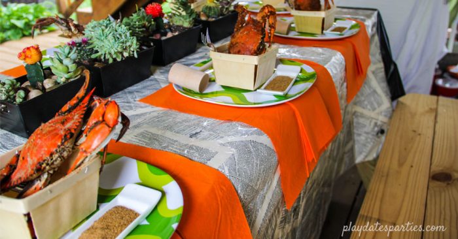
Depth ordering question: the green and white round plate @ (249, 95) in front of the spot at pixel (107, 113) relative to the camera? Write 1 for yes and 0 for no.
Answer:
0
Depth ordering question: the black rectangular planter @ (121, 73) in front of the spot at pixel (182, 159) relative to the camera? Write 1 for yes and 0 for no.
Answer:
0
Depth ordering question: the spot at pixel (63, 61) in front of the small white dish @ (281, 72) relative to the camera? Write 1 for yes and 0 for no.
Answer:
1
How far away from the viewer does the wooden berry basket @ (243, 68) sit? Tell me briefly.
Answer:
Roughly 101.6 cm from the viewpoint.
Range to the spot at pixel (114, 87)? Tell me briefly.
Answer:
The depth is 103.4 cm.
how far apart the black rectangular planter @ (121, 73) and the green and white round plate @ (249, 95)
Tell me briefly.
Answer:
Straight line: 25.5 cm.
